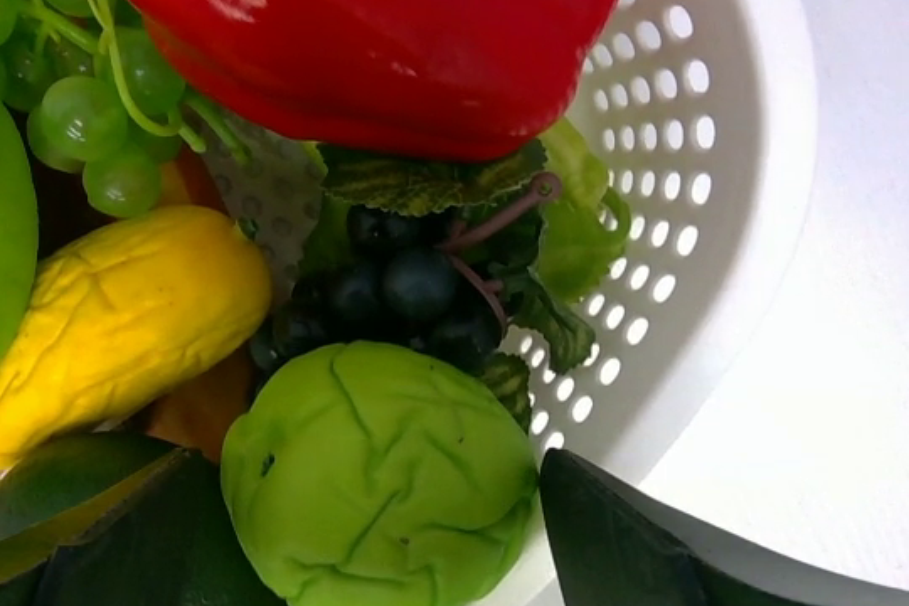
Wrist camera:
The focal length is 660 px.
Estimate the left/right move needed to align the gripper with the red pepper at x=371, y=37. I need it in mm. Close to 1 millimetre right.
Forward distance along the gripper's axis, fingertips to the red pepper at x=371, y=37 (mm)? Around 37 millimetres forward.
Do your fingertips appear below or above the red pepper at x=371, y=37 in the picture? The fingertips appear below the red pepper at x=371, y=37 in the picture.
